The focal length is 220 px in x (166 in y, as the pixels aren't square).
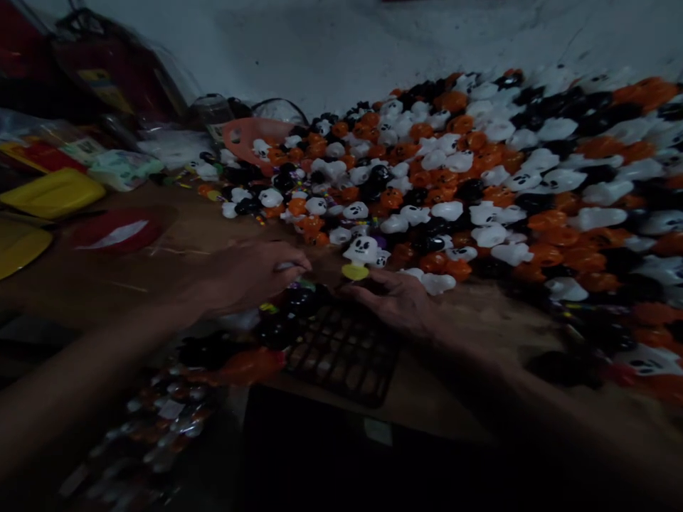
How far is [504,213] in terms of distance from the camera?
1.055 ft

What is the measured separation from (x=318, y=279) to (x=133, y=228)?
392 mm

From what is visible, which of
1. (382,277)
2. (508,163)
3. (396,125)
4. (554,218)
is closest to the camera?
(382,277)

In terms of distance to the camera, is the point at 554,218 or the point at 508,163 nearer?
the point at 554,218

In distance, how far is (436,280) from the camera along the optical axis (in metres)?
0.29

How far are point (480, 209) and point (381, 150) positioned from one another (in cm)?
23.9

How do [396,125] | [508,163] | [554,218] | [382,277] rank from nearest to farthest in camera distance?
1. [382,277]
2. [554,218]
3. [508,163]
4. [396,125]

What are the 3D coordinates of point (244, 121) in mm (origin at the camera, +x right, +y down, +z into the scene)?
(-214, -396, 490)

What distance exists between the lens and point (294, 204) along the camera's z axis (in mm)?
401

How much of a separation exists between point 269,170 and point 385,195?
0.869 ft

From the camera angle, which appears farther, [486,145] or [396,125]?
[396,125]

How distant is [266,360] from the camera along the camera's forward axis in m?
0.19

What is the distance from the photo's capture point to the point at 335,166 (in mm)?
388

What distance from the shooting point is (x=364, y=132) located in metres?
0.46

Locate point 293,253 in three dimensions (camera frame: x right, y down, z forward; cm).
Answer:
(-4.8, -0.3, 22.5)

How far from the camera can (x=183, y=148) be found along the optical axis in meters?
0.62

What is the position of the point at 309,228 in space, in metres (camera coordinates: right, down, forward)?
(-0.053, -0.060, 0.370)

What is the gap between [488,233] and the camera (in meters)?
0.30

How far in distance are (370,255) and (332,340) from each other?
0.15m

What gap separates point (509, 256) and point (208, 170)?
63.0 centimetres

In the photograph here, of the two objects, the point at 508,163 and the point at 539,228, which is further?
the point at 508,163

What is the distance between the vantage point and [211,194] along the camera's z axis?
49.6cm

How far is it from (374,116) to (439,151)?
225mm
